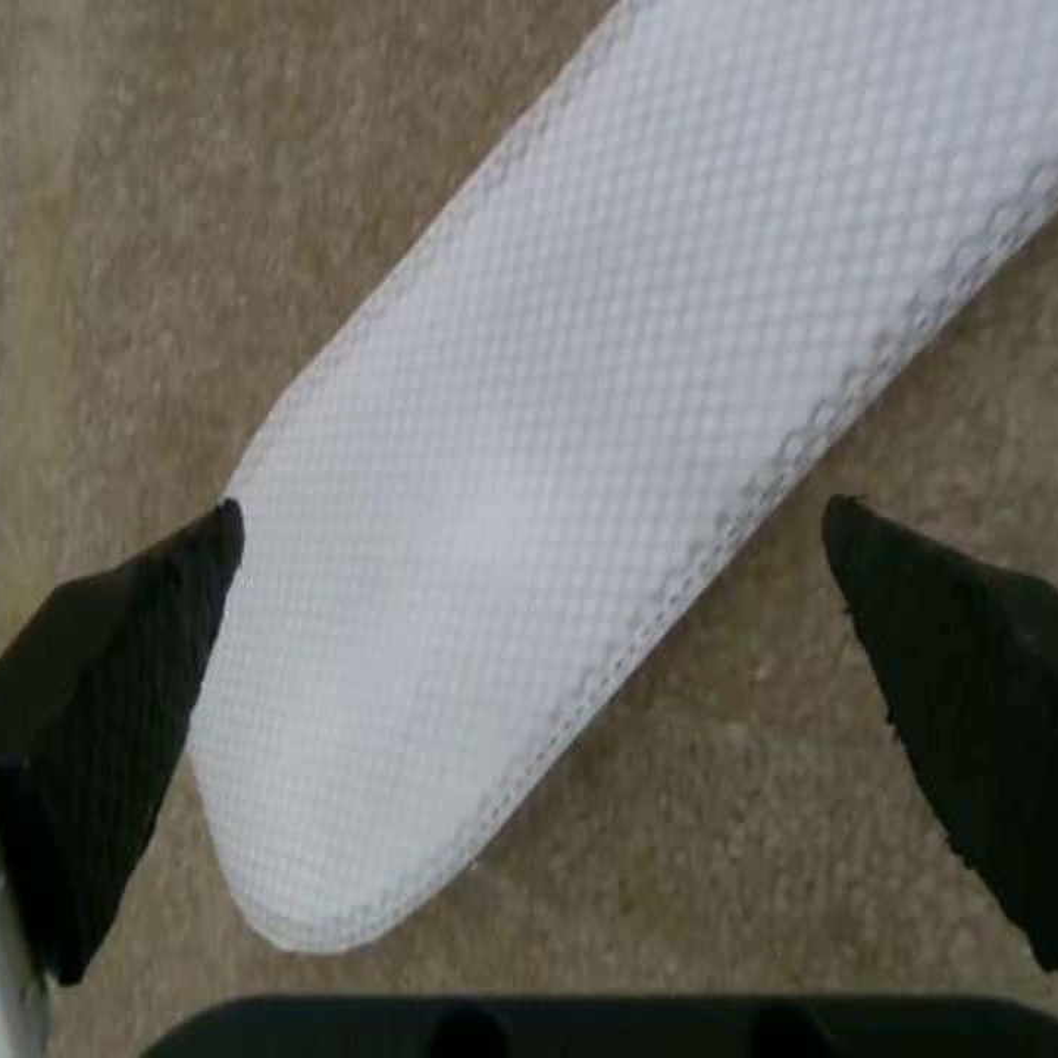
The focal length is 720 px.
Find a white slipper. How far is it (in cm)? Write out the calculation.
Location: (754, 196)
Edges: (444, 213), (769, 509)
Apparent size = √((769 − 444)² + (509 − 213)²) = 440 px
Actual size ≈ 9.8 cm
Distance from the camera = focal length × actual size / apparent size = 720 × 9.8 / 440 = 16.0 cm
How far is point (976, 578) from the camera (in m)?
0.089
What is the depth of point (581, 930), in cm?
16.5
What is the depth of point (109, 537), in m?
0.260
